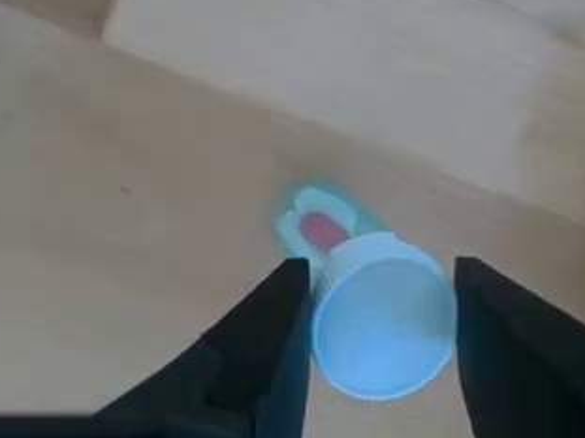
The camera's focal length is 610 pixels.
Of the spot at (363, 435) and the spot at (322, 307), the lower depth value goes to the spot at (322, 307).
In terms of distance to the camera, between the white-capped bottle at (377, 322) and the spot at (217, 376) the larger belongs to the white-capped bottle at (377, 322).
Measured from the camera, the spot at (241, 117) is 155 millimetres away.
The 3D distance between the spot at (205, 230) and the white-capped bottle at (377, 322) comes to 72 millimetres.
